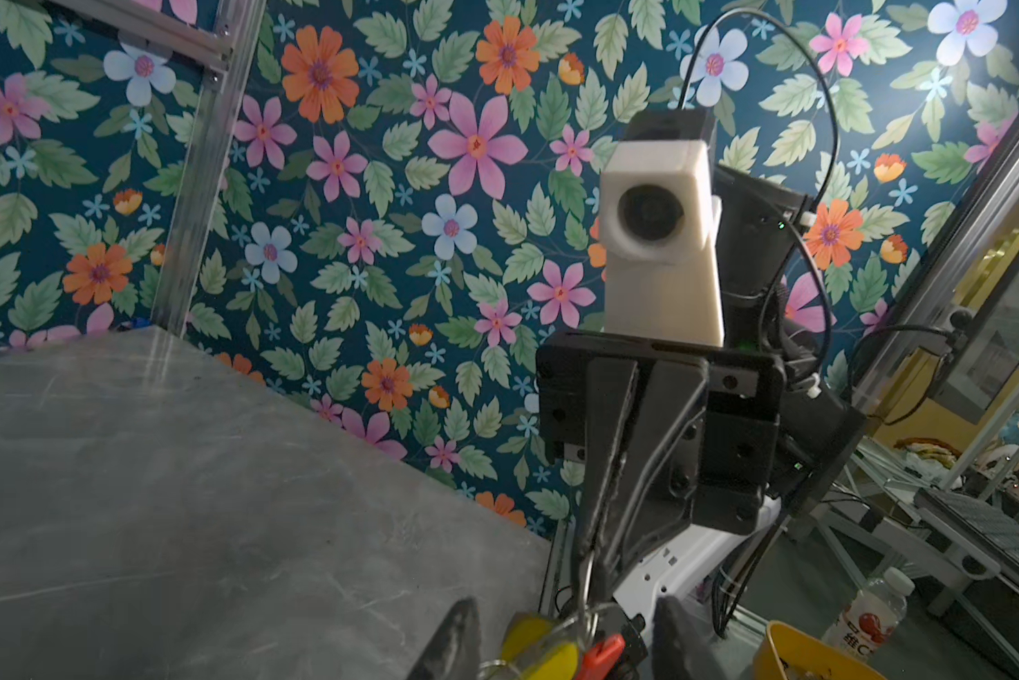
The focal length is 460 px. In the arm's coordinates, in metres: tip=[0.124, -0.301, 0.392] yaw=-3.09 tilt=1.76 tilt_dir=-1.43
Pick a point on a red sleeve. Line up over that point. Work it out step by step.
Red sleeve: pixel (590, 664)
Going straight down, the gripper lands: below the image
Gap right in the image ≈ 0.021 m
Gap up in the image ≈ 0.025 m
Image right, in the arm's axes = (cos(yaw), sin(yaw)) = (cos(-3.09), sin(-3.09)) = (-0.999, -0.052)
Image up, in the arm's axes = (-sin(yaw), cos(yaw)) = (0.052, -0.999)
Move = gap right × image right + gap up × image up = 0.021 × (-0.999, -0.052) + 0.025 × (0.052, -0.999) = (-0.020, -0.026) m
New position = tip + move = (0.124, -0.301) + (-0.020, -0.026) = (0.104, -0.327) m
Distance to move = √((-0.020)² + (-0.026)²) = 0.033 m
Lined up to begin with (within 0.02 m)? 0.033 ≥ 0.02, so no
